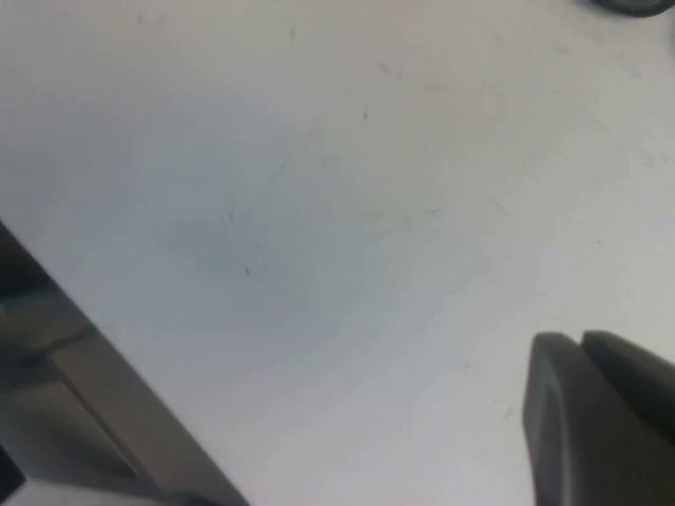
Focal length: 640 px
1. Depth reading at the point at (187,375)? (in meters)
0.325 metres
2. Along the viewing direction, how far away is the point at (308,179)? (in meters)
0.318 metres
3. depth of the point at (173,259)
(in meters)
0.328 metres
